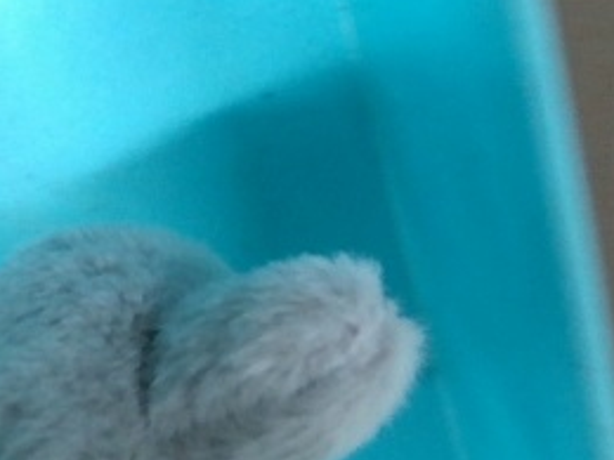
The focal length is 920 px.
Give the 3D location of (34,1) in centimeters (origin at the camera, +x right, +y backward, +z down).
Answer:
(-6.6, -21.2, -5.5)

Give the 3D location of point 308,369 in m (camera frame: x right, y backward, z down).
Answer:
(0.000, -0.131, 0.019)

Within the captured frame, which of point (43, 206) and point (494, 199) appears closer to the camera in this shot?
point (494, 199)

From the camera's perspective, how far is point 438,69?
0.620ft

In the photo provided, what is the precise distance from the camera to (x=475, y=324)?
0.729 ft

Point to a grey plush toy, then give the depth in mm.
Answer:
(142, 385), 131 mm

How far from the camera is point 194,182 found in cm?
23.5

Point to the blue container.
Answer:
[452,71]

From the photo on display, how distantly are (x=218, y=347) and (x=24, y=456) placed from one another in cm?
3.0

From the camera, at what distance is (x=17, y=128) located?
0.222 meters

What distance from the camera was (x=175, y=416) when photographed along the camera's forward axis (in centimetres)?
12.7

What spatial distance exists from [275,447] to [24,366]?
0.038 m

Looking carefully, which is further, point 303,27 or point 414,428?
point 414,428

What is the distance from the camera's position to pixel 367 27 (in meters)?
0.221

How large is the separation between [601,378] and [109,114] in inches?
4.97

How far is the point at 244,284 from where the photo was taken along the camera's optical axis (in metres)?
0.138

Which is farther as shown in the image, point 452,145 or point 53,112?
point 53,112

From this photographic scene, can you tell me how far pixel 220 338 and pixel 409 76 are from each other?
0.095 meters

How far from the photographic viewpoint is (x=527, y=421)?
0.675 ft
